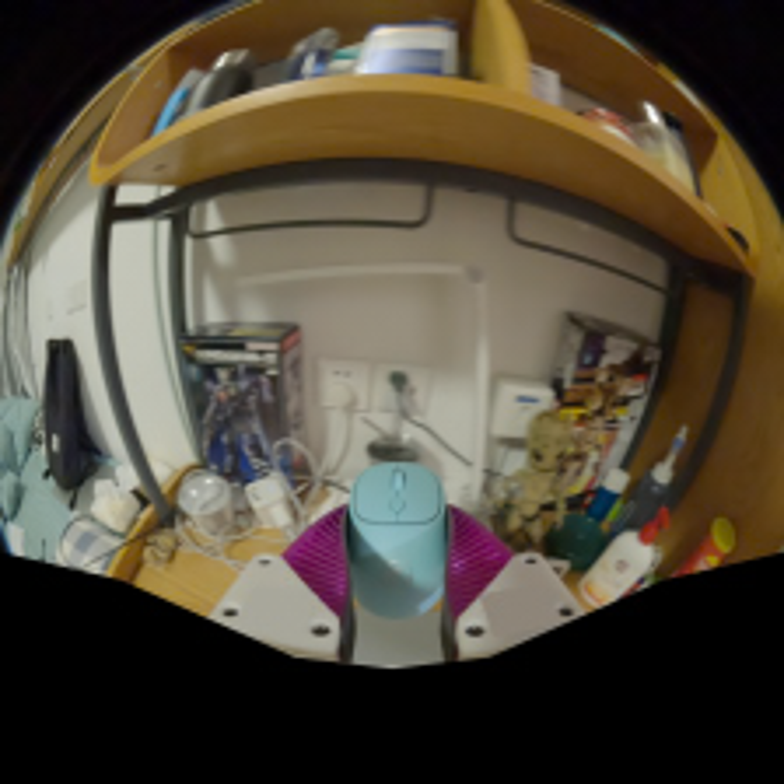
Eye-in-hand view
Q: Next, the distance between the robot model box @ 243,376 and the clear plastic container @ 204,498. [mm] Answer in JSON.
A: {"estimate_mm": 204}
